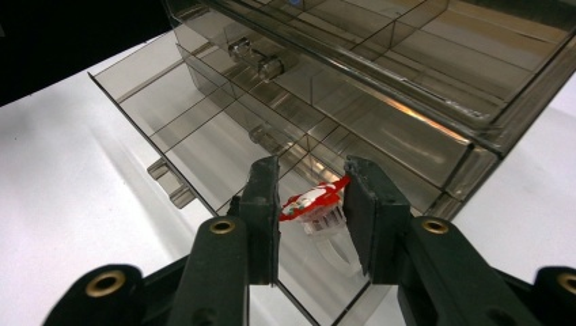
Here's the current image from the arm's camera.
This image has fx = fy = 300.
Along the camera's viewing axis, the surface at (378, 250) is 7 centimetres out.
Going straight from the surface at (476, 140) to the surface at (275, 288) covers 13 centimetres.
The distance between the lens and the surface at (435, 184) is 11 centimetres.
